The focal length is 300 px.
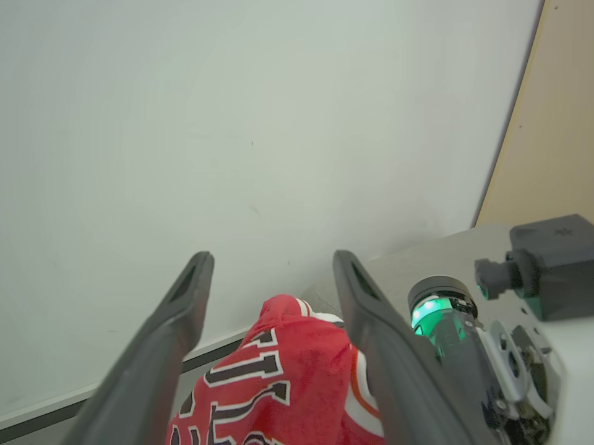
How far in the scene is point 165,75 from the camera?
1.764 feet

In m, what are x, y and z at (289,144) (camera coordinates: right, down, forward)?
(-0.020, -0.195, 0.768)

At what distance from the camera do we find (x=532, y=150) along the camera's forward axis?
132.6 centimetres

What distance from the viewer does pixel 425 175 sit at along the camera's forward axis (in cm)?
123.7

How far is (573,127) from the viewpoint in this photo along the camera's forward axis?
1.201m

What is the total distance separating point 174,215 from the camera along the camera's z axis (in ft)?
2.048

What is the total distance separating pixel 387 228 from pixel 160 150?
880mm

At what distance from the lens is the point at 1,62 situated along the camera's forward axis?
0.383 meters

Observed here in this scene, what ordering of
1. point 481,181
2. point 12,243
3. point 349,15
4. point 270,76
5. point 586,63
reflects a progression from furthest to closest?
point 481,181
point 586,63
point 349,15
point 270,76
point 12,243

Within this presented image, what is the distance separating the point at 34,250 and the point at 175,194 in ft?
0.882

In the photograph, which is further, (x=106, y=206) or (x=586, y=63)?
(x=586, y=63)

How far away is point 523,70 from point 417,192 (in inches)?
31.76

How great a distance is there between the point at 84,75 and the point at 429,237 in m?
1.393

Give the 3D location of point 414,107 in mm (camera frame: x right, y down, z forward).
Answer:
(391, -384, 1055)

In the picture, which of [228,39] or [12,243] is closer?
[12,243]

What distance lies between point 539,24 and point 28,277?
1819 mm

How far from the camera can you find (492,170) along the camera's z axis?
1.659 metres

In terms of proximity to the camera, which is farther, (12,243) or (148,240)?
(148,240)

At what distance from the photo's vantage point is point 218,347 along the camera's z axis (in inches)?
31.32

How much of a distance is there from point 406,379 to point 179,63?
2.074 ft

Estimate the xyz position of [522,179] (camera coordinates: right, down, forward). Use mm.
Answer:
(967, -184, 1373)

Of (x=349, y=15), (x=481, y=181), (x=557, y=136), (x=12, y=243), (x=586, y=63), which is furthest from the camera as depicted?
(x=481, y=181)

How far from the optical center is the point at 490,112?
56.06 inches
